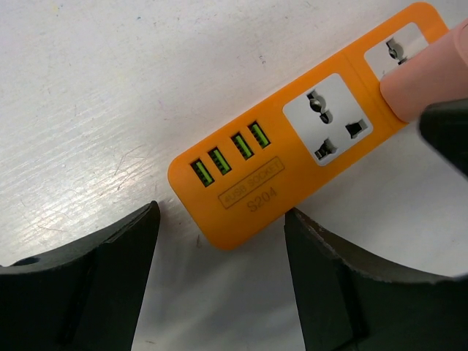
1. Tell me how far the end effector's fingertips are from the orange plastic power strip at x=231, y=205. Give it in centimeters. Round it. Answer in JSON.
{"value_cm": 2}
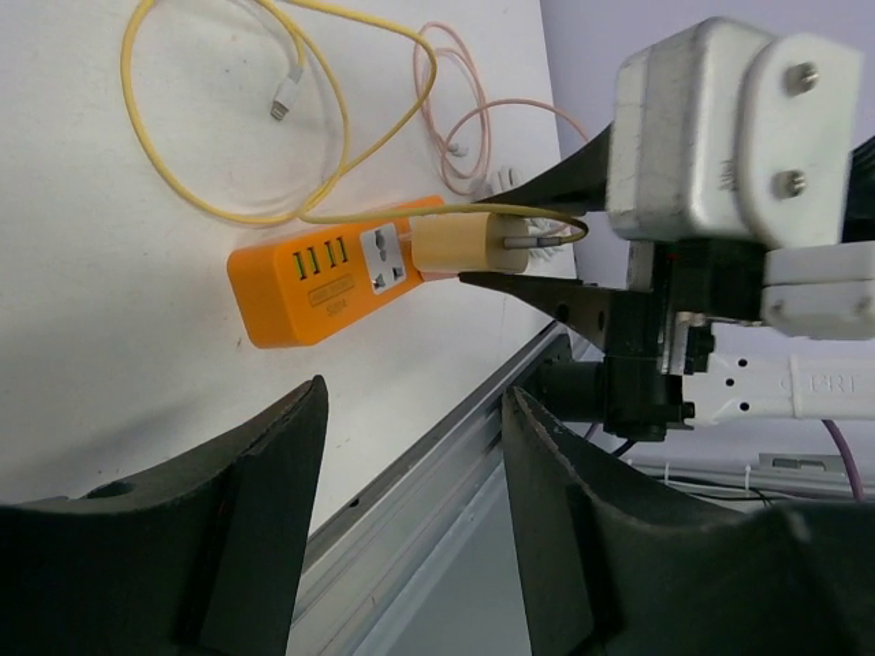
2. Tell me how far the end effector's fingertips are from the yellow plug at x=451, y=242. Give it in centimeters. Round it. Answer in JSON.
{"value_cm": 11}
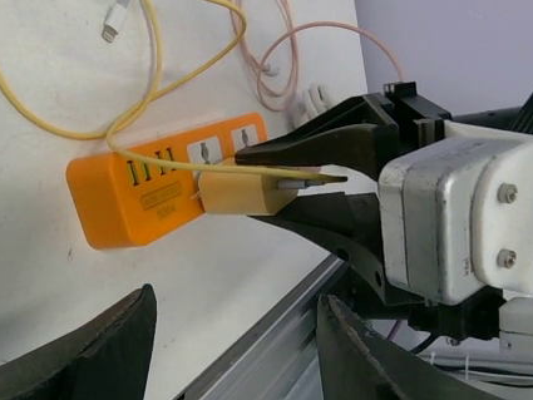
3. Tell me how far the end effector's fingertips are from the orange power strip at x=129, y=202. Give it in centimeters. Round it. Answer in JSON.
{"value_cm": 11}
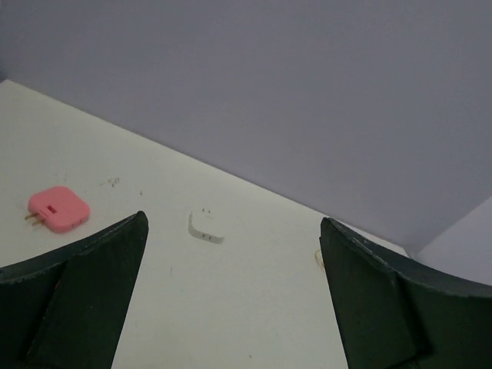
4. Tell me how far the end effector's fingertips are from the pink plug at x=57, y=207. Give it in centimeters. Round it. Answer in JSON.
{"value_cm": 35}
